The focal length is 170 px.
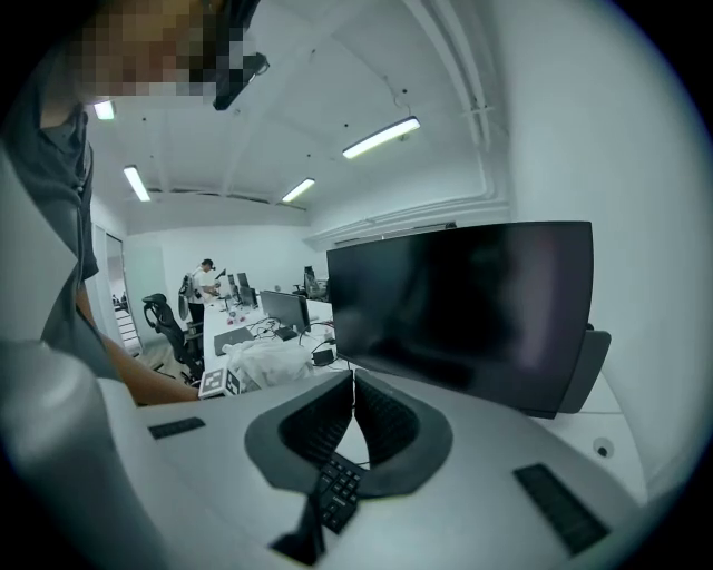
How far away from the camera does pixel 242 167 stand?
2.62m

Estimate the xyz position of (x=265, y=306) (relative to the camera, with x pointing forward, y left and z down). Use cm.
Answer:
(139.7, 81.1, 18.3)

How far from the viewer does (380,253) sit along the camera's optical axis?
39.2 centimetres

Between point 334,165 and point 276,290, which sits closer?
point 276,290

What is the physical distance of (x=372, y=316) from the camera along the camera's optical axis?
0.43 meters

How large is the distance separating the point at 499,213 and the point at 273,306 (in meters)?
3.50

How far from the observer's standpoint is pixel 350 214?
3921 mm

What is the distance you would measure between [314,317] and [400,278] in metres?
1.04

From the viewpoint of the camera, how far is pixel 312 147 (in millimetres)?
2519

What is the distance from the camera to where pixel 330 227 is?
447.7 centimetres

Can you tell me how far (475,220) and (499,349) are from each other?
10.432ft

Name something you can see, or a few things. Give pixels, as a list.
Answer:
- keyboard (332, 491)

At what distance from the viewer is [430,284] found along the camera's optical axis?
1.058 ft

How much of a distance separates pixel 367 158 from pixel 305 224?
2.80 meters

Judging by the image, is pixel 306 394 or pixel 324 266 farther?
pixel 324 266

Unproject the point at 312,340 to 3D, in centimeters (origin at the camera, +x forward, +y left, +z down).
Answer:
(92.4, 25.0, 30.9)

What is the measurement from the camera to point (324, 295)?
3.77 m

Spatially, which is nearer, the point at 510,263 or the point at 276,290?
the point at 510,263
